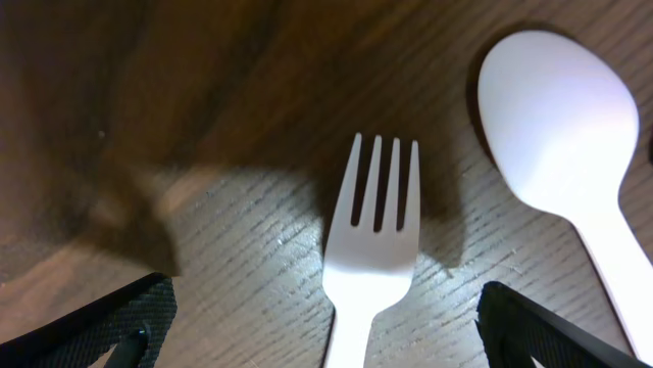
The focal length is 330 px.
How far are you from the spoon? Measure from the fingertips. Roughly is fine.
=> 3 inches
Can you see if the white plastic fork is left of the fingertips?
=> no
